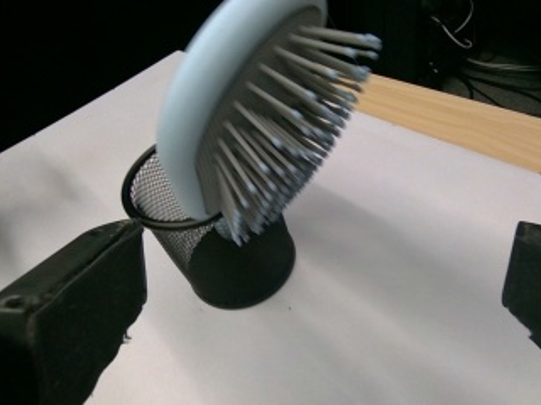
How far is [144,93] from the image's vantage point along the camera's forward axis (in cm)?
52.2

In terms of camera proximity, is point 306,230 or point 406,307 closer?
point 406,307

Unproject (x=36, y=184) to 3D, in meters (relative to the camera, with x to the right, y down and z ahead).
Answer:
(-0.267, -0.020, 0.430)

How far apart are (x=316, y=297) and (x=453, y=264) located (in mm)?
94

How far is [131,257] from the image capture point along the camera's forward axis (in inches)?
3.16

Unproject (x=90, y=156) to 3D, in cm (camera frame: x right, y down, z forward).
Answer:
(-21.3, -5.5, 44.5)

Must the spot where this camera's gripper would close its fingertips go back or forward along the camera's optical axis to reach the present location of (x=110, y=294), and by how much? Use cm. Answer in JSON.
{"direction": "back", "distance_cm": 3.8}

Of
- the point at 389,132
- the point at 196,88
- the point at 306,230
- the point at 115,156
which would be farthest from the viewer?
the point at 115,156

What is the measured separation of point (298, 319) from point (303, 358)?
2.6 cm

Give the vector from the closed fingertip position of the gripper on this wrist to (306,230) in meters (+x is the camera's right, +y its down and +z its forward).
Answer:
(0.015, 0.016, 0.178)

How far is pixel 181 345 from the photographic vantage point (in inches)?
9.86

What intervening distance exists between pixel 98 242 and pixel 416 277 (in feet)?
0.71

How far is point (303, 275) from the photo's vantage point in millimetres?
263

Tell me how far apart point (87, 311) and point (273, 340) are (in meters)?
0.19

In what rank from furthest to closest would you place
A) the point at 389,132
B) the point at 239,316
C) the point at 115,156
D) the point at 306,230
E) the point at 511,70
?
the point at 511,70 > the point at 115,156 > the point at 389,132 > the point at 306,230 > the point at 239,316

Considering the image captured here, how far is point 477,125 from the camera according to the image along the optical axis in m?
0.35

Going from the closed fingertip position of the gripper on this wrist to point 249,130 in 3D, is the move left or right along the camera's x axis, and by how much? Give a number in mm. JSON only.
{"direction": "left", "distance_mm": 22}

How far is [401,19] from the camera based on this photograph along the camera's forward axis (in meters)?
1.22

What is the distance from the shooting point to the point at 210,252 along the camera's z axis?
22.1 cm

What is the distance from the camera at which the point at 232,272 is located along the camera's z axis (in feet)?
0.79

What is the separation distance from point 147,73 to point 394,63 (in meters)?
1.05

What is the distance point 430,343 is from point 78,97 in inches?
39.60

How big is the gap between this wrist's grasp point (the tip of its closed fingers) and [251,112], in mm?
56

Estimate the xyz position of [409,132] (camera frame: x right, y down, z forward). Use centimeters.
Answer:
(13.0, -6.6, 33.8)

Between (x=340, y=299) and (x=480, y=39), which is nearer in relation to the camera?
(x=340, y=299)

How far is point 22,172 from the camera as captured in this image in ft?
1.50

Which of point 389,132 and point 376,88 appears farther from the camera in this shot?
point 376,88
